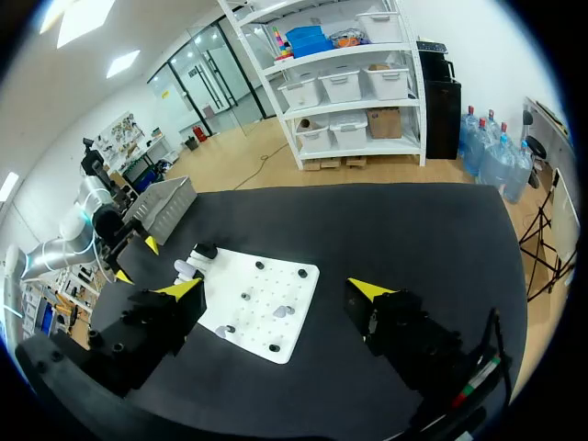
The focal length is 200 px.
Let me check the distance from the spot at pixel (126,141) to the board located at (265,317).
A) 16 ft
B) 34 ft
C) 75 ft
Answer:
A
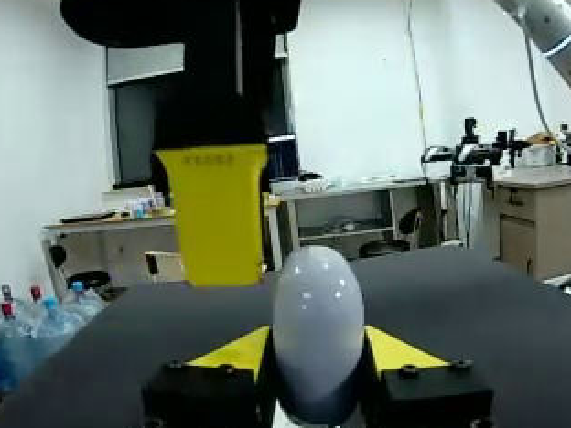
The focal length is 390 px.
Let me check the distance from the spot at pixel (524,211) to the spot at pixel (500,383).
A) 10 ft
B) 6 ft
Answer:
B
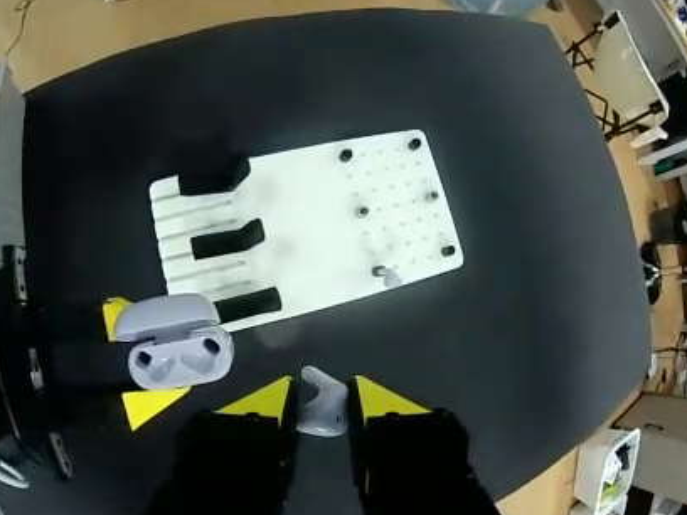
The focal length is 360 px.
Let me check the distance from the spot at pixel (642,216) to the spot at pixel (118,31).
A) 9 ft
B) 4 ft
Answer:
A
